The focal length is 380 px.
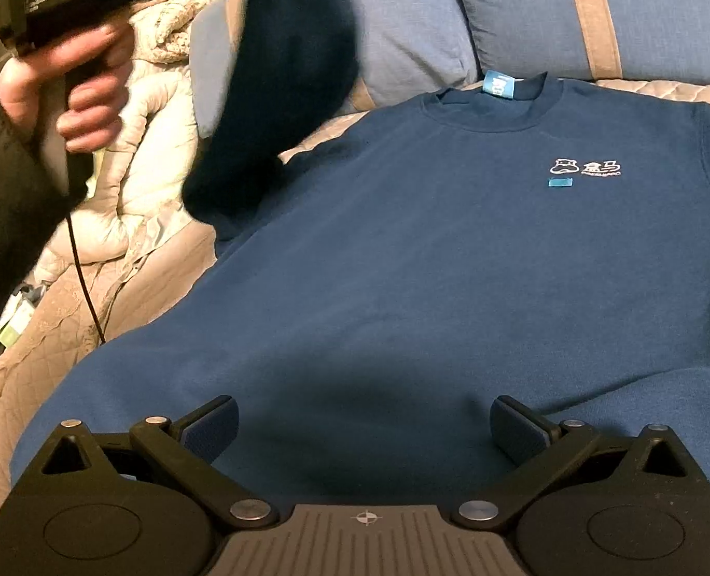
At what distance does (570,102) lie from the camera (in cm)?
33.7

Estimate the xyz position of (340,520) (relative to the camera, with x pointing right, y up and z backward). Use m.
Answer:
(-0.003, -0.037, -0.054)

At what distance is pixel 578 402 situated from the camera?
5.63 inches

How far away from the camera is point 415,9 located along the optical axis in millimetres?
441

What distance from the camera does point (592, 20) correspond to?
1.034ft

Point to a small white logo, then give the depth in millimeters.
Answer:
[589,168], 264 millimeters

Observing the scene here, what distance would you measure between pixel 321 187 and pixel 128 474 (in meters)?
0.35

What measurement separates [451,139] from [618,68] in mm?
251

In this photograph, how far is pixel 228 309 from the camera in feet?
1.04

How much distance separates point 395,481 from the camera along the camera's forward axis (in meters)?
0.15

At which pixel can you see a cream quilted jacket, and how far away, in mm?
(152, 115), 648 mm

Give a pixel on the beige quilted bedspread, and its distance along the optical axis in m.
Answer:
(33, 354), 0.536 m

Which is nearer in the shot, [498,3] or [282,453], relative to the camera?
[282,453]

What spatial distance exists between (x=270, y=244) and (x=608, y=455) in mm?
326

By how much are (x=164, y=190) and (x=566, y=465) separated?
0.76 m

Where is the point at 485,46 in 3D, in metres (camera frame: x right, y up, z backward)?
(0.173, 0.330, -0.433)

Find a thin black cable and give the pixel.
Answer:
(82, 280)

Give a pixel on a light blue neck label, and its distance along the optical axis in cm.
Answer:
[500, 85], 39.9 cm

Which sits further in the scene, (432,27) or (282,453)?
(432,27)

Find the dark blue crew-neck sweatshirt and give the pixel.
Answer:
(474,265)

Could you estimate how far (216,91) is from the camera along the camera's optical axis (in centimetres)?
65.4

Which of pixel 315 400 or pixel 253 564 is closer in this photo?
pixel 253 564

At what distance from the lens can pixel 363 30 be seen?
0.49 meters
